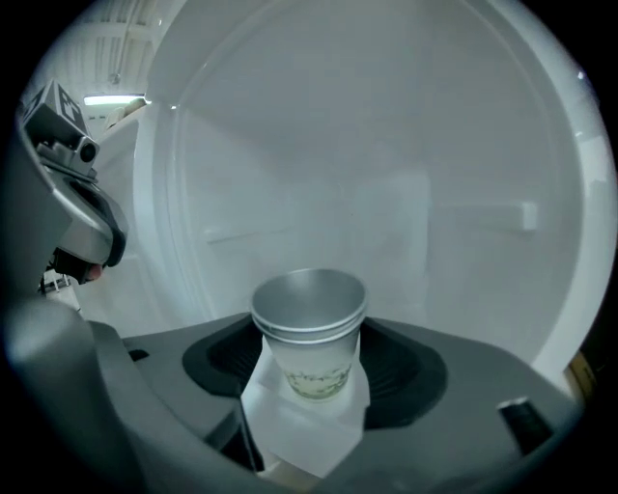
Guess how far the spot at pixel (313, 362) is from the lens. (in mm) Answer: Approximately 64 millimetres.
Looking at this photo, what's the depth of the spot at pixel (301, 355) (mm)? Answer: Approximately 62 millimetres.
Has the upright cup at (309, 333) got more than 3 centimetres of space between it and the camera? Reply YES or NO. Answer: YES.
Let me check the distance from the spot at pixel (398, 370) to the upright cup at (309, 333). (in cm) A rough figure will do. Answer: Approximately 4 centimetres.
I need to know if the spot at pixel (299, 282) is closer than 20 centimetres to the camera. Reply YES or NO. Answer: YES.
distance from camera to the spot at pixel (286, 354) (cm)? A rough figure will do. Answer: Approximately 6 centimetres.
